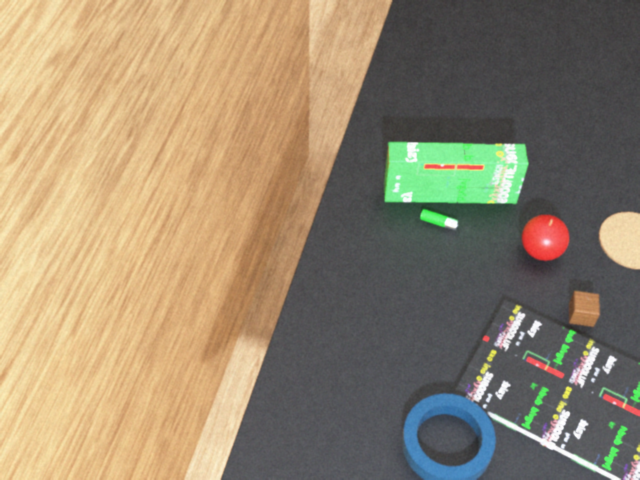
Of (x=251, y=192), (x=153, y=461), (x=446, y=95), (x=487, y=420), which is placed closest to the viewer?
(x=487, y=420)

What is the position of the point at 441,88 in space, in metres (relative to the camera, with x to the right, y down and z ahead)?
(0.189, -0.236, 1.425)

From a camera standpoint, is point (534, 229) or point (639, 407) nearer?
point (639, 407)

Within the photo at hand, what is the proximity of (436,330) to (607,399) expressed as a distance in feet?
0.729

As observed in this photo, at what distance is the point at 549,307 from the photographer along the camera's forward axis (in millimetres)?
1191

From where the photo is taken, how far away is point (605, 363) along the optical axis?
3.704 feet

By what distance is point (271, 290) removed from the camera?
2.112 m

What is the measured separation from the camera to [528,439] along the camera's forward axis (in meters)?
1.083

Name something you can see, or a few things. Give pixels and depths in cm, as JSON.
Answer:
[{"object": "box", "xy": [454, 172], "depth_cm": 123.8}]

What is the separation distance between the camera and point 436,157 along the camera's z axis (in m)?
1.226

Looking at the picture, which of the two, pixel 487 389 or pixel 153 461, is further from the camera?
pixel 153 461

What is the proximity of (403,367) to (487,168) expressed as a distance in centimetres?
29.8

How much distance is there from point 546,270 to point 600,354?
14.2 cm

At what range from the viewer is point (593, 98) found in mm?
1416

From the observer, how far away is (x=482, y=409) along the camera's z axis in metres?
1.097

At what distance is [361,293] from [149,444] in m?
0.559

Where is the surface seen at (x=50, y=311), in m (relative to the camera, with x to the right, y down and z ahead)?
(-0.306, 0.081, 1.036)

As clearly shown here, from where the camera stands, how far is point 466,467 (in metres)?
1.037
